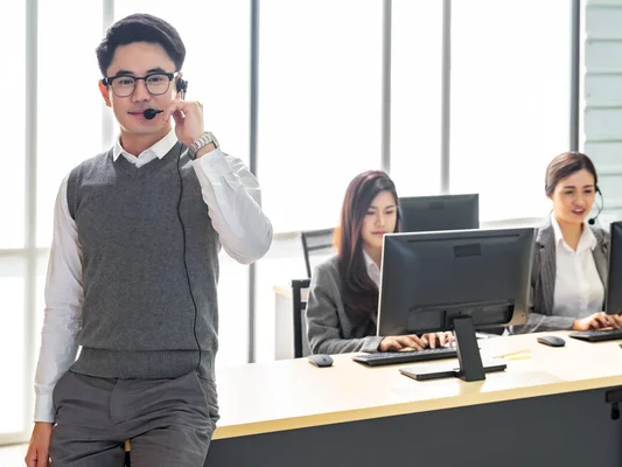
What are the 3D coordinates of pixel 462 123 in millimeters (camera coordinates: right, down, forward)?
(947, -688, 5434)

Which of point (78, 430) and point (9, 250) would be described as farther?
point (9, 250)

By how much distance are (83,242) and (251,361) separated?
9.81 feet

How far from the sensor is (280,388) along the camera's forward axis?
253cm

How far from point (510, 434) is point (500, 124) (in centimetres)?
318

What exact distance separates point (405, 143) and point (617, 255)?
238cm

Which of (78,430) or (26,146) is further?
(26,146)

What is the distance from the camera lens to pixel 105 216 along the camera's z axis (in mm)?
1969

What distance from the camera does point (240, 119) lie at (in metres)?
4.77

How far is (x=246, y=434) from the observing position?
87.8 inches

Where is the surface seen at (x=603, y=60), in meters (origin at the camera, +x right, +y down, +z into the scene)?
(1.91, -1.13, 5.66)

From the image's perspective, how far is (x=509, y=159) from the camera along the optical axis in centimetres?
561

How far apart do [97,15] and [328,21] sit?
1296 millimetres

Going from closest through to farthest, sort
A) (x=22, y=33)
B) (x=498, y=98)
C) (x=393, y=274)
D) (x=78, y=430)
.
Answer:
(x=78, y=430) < (x=393, y=274) < (x=22, y=33) < (x=498, y=98)

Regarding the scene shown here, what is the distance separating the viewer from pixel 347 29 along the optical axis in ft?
16.4

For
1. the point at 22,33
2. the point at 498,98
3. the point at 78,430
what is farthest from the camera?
the point at 498,98

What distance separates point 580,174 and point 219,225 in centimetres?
220

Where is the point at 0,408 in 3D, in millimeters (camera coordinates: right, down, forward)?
(-1548, 870, 4382)

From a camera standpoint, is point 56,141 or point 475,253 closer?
point 475,253

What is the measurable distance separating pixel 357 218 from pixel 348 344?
470 millimetres

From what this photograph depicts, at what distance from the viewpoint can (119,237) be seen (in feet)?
6.41

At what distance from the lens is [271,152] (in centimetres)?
486

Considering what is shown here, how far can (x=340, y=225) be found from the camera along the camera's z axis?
3.22 meters
